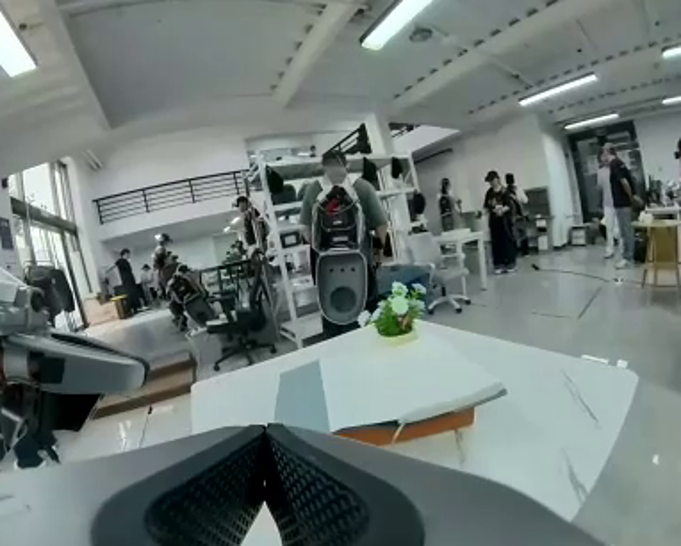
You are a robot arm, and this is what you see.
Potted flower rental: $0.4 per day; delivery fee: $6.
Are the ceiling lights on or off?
They are on
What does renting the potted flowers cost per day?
$0.4 per day
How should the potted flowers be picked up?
Gently, by the pot
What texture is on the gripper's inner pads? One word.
Grid
which is nearer, the point at (385, 384) or point (280, 300)
The point at (385, 384)
